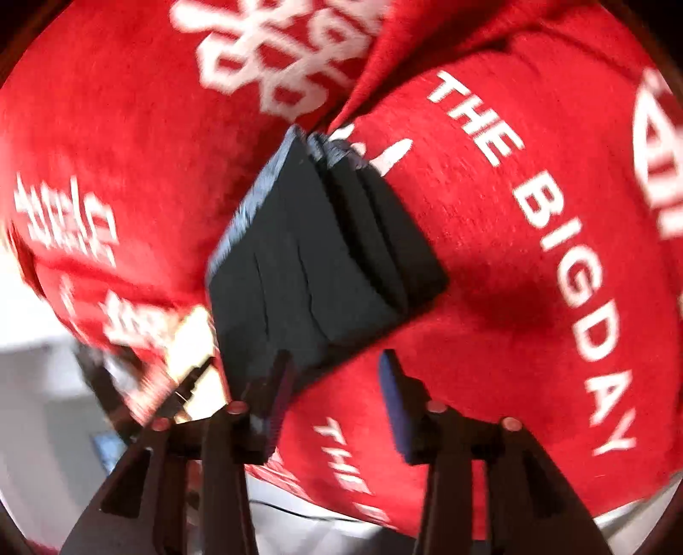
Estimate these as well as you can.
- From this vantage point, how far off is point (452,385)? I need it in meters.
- 0.17m
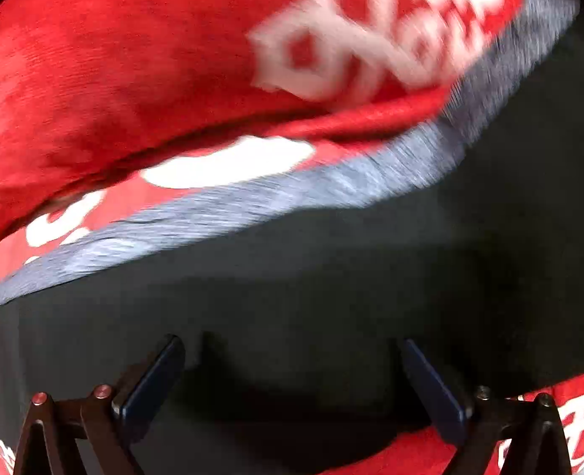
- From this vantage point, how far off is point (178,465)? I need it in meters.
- 0.08m
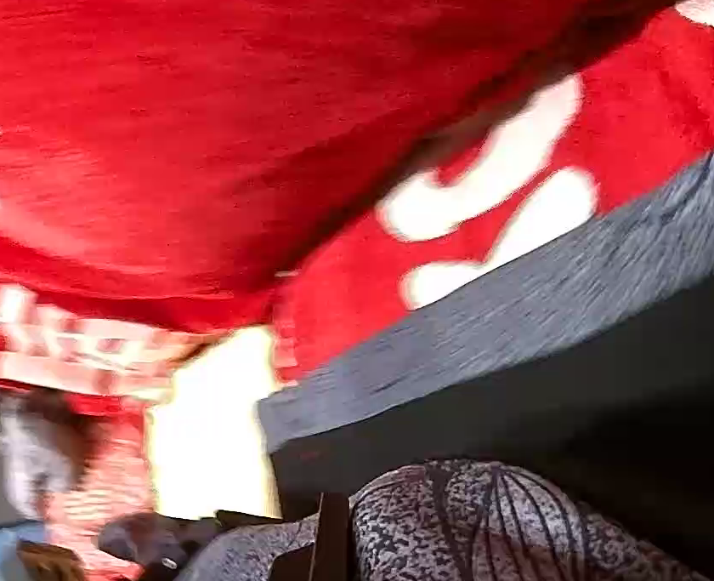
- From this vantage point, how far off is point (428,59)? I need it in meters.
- 0.17m
